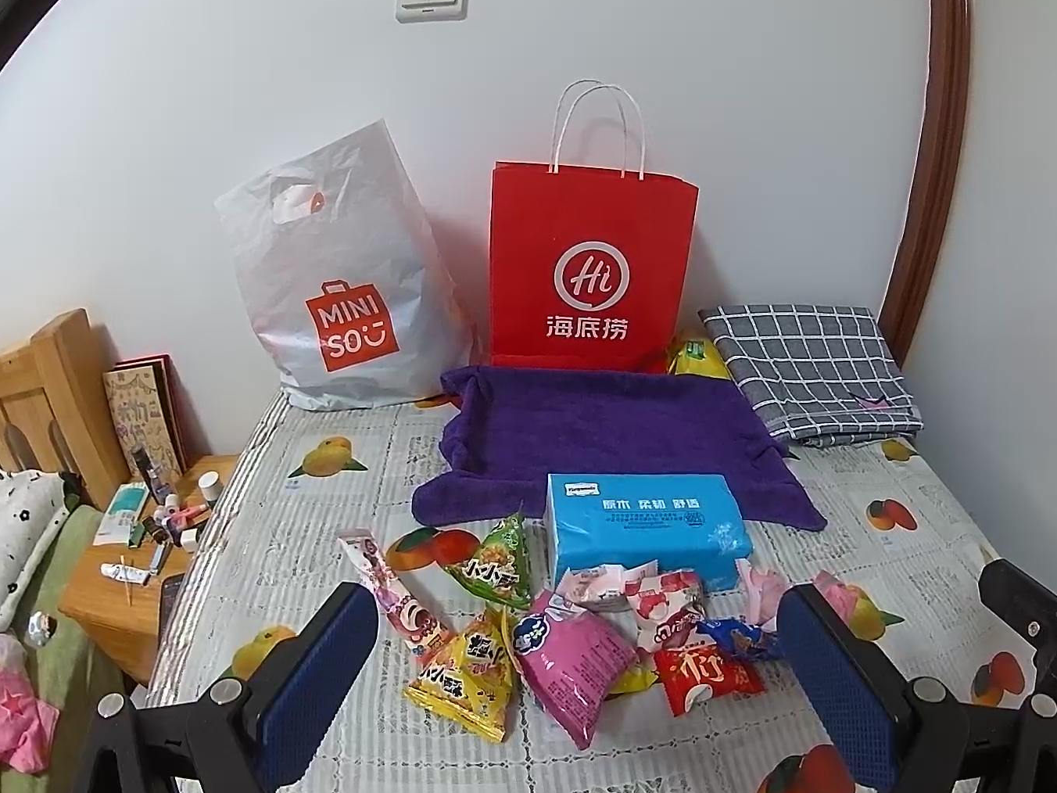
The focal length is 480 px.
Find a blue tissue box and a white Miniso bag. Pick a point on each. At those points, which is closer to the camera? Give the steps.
Blue tissue box: at (601, 519), depth ≈ 35.1 cm
White Miniso bag: at (345, 282), depth ≈ 42.7 cm
Compare the depths: 35.1 < 42.7
Answer: blue tissue box
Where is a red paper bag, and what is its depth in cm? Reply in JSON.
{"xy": [588, 247], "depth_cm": 48.8}
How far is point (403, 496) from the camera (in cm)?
42.8
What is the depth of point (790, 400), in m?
0.569
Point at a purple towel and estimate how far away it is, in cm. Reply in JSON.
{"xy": [523, 424], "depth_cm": 53.2}
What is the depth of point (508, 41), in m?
0.424
